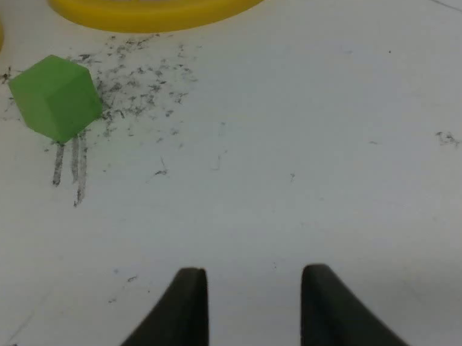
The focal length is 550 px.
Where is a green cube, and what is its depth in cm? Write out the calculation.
Location: (52, 90)
Edge pixels: (35, 64), (79, 131)
Size in pixels = √((79 − 35)² + (131 − 64)²) = 80 px
Real size ≈ 4.3 cm
Distance = focal length × real size / size in pixels = 550 × 4.3 / 80 = 29.6 cm
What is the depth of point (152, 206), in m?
0.262
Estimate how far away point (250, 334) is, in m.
0.214
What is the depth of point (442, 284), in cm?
22.0
